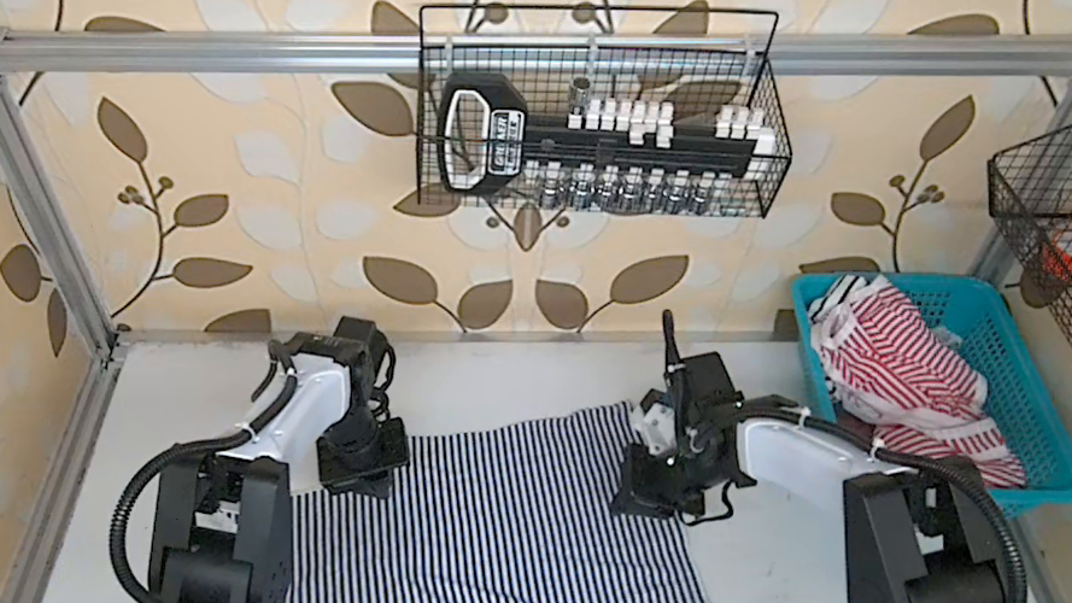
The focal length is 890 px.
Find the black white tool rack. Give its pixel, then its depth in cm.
(596, 156), 85.8 cm
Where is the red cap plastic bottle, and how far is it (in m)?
(1067, 251), 0.895 m
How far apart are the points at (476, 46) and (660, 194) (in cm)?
24.5
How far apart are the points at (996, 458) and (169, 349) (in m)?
1.049
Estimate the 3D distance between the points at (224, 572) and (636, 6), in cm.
69.3
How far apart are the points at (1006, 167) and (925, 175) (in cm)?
21.1
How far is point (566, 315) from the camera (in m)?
1.243
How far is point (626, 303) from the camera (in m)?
1.208
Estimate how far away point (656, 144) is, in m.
0.837
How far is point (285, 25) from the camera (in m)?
0.926
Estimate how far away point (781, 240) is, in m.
1.139
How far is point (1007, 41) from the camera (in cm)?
93.1
